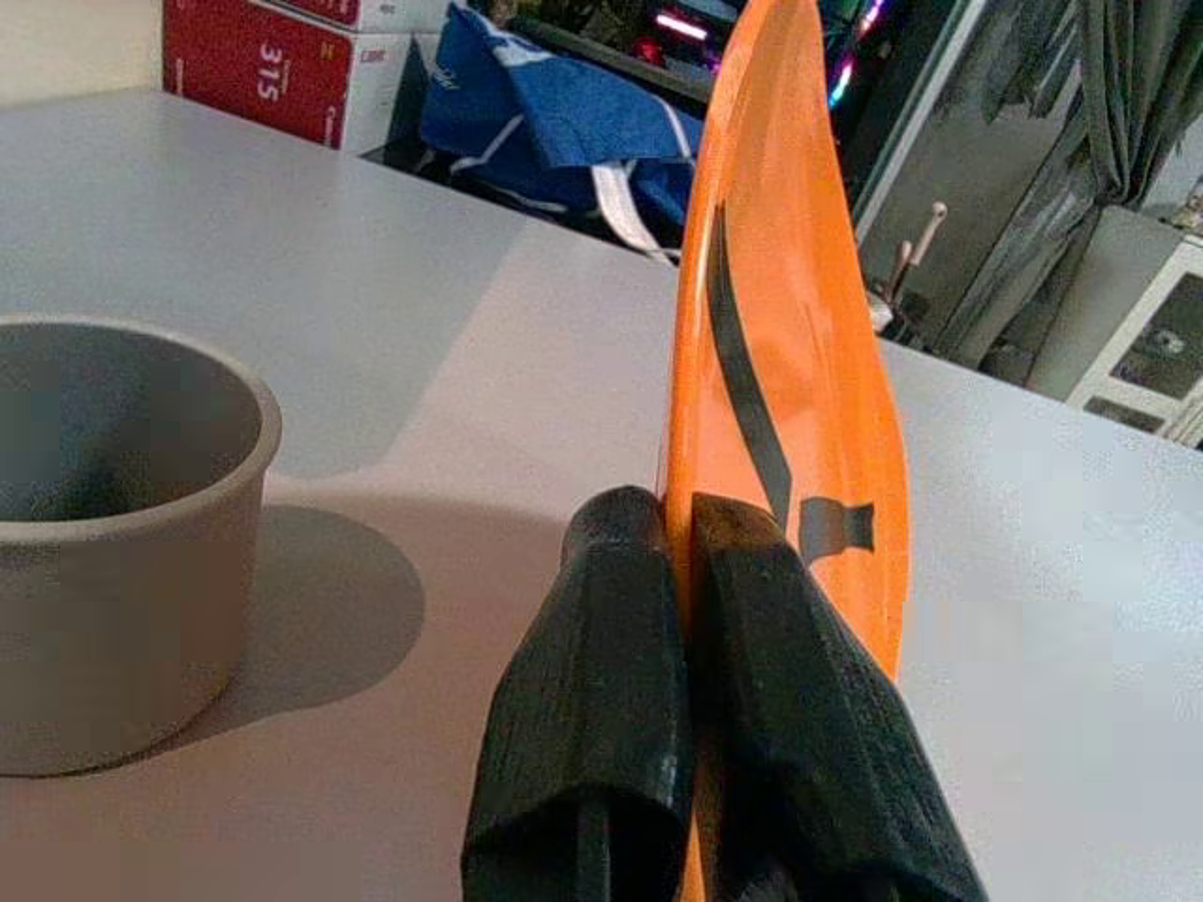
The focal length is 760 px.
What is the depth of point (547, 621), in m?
0.070
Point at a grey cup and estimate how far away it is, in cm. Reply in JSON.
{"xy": [111, 528], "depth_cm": 14.1}
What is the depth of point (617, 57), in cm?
102.1
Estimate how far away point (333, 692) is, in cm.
21.7
